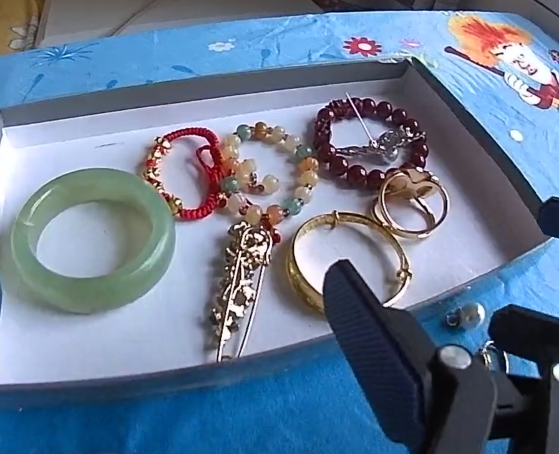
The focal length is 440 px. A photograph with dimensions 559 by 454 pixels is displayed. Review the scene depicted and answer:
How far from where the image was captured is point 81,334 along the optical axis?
0.174 metres

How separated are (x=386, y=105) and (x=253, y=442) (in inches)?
8.88

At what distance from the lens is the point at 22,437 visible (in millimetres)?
143

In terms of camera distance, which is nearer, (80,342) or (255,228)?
(80,342)

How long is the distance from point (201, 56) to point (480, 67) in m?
0.271

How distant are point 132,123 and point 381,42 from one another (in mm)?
252

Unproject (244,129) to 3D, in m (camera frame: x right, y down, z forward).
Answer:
(-0.020, -0.058, 0.259)

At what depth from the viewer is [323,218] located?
0.229 m

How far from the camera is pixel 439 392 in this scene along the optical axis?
78 mm

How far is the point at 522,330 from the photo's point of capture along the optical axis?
0.130m

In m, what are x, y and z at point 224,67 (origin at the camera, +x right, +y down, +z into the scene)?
(-0.040, -0.122, 0.323)

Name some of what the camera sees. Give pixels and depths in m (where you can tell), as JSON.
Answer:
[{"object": "white tray", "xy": [469, 215], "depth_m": 0.253}, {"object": "jade bangle", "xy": [93, 237]}]

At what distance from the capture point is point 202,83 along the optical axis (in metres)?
0.256

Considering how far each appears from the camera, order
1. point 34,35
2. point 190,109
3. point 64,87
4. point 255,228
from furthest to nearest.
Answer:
1. point 34,35
2. point 64,87
3. point 190,109
4. point 255,228

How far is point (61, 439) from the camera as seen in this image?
14.7cm

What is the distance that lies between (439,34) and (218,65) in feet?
0.826

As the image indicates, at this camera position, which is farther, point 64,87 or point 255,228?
point 64,87

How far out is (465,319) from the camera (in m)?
0.202
